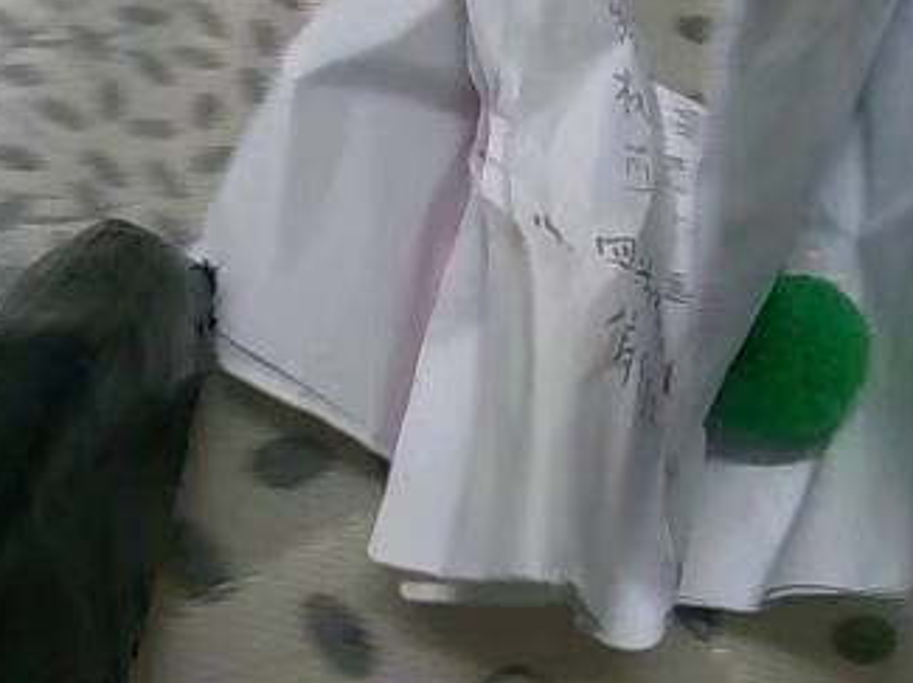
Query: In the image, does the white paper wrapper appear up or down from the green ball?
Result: up
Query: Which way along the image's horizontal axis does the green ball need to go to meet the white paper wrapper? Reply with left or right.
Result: left
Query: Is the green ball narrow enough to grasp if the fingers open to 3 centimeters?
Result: yes
